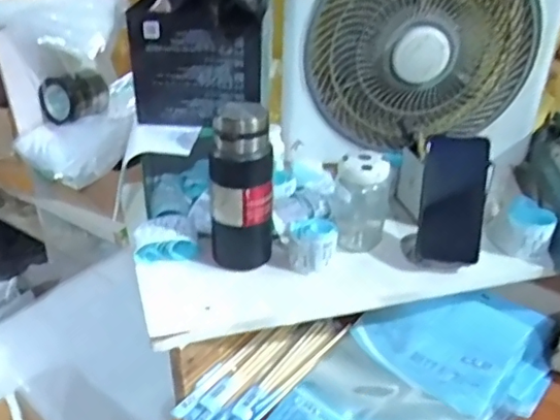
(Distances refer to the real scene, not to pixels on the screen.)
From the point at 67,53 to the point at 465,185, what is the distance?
37.53 inches

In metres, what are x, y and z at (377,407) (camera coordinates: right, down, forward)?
(0.118, 0.243, 0.729)

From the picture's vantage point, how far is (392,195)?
0.943 meters

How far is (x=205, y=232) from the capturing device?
822 mm

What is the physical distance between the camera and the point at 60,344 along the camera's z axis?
0.999 meters

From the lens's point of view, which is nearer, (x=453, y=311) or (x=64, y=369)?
(x=453, y=311)

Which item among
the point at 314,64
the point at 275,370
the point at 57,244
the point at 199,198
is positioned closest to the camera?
the point at 275,370

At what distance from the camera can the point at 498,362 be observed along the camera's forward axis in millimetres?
784

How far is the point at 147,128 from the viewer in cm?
77.1

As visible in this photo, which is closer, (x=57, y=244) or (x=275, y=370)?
(x=275, y=370)

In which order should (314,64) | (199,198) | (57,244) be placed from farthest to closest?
1. (57,244)
2. (314,64)
3. (199,198)

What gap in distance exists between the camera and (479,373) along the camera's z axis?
0.773 m

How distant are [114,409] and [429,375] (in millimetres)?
489

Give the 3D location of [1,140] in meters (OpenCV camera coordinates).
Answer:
(-0.677, -0.169, 1.355)

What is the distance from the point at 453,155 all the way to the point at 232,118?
0.280 metres

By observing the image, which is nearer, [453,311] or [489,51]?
[453,311]

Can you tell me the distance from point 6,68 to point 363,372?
3.340 ft

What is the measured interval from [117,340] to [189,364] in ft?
1.128

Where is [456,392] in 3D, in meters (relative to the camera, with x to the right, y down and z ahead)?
(0.216, 0.228, 0.748)

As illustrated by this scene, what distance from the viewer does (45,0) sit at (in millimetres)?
1317

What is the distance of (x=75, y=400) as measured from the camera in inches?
36.08

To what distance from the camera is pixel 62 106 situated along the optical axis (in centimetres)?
134.6

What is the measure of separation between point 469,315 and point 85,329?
25.35 inches
